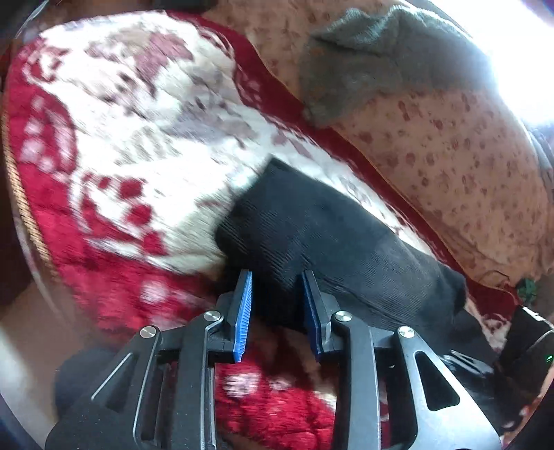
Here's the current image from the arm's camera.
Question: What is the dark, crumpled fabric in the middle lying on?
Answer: A red and white floral-patterned fabric

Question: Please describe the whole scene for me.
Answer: A red and white floral fabric covers a surface, with a dark, crumpled piece of cloth lying on it. Another greyish cloth rests farther back on a pinkish-tan patterned fabric, near a bright light at the upper right. Black gripper jaws reach in from the bottom, and more black mechanical parts show at the lower right.

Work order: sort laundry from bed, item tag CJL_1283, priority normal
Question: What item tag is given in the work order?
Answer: CJL_1283

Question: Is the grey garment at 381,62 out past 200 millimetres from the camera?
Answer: yes

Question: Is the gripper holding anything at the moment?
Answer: The gripper's jaws are open and don't appear to be holding anything, though their tips are close to a dark piece of fabric.

